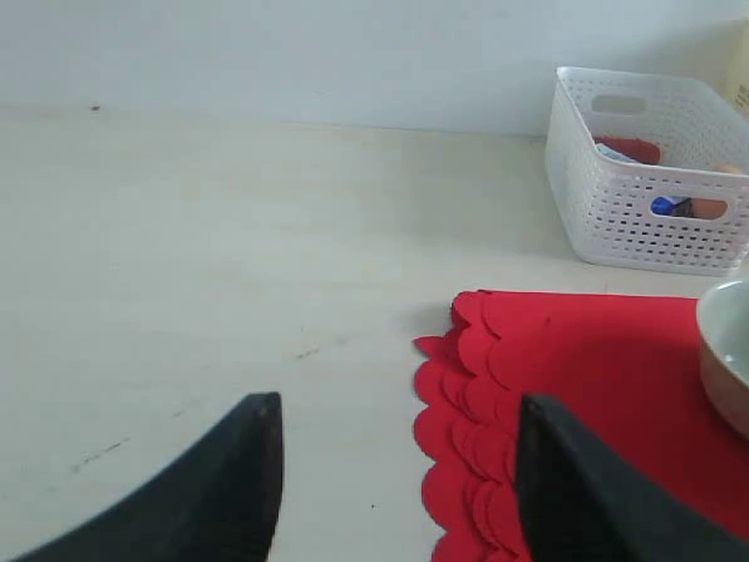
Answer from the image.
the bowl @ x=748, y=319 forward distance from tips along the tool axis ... 247 mm.
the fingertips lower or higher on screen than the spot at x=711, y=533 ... Higher.
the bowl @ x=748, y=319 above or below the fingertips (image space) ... Above.
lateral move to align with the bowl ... 212 mm to the right.
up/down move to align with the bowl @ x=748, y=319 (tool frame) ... 88 mm down.
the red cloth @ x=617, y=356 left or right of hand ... Right.
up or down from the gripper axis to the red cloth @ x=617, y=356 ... Down.
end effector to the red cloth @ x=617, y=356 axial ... 246 mm.
